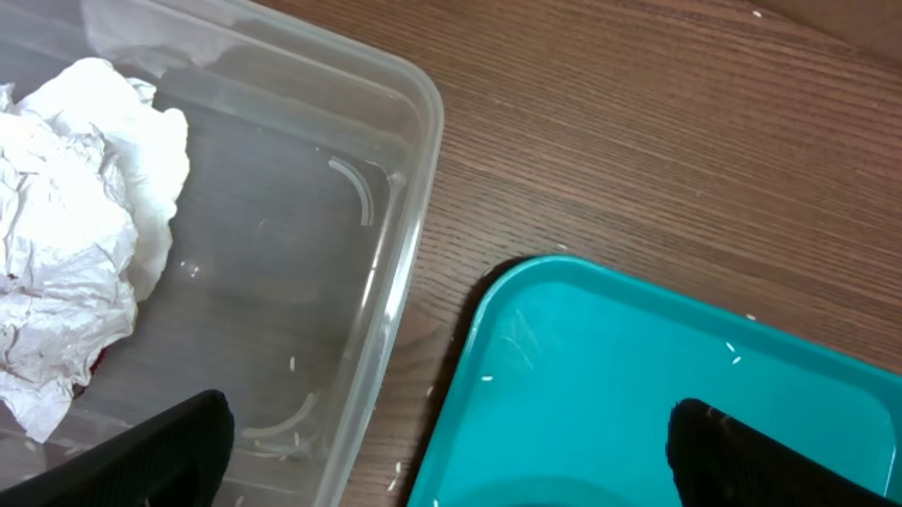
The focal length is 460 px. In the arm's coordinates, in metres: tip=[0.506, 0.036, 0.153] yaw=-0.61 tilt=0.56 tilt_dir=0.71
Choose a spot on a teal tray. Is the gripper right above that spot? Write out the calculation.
Teal tray: pixel (594, 347)
Where the gripper would land: (404, 340)
Offset right in the image: about 0.107 m
Offset up in the image: about -0.003 m
Image right, in the arm's axes = (cos(yaw), sin(yaw)) = (cos(-0.61), sin(-0.61)) = (0.820, -0.573)
Image up, in the arm's axes = (-sin(yaw), cos(yaw)) = (0.573, 0.820)
Move = offset right * image right + offset up * image up = 0.107 * (0.820, -0.573) + (-0.003) * (0.573, 0.820) = (0.086, -0.064) m
Goal = tip + move = (0.506, 0.036) + (0.086, -0.064) = (0.592, -0.028) m
Distance to move = sqrt(0.086^2 + (-0.064)^2) = 0.107 m
Lined up (within 0.02 m)? 0.107 >= 0.02, so no
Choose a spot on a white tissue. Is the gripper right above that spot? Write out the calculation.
White tissue: pixel (92, 147)
Where the gripper would land: (404, 340)
Offset right in the image: about -0.131 m
Offset up in the image: about 0.083 m
Image right, in the arm's axes = (cos(yaw), sin(yaw)) = (cos(-0.61), sin(-0.61)) = (0.820, -0.573)
Image up, in the arm's axes = (-sin(yaw), cos(yaw)) = (0.573, 0.820)
Move = offset right * image right + offset up * image up = -0.131 * (0.820, -0.573) + 0.083 * (0.573, 0.820) = (-0.060, 0.143) m
Goal = tip + move = (0.506, 0.036) + (-0.060, 0.143) = (0.446, 0.179) m
Distance to move = sqrt((-0.060)^2 + 0.143^2) = 0.155 m
Lined up (within 0.02 m)? 0.155 >= 0.02, so no
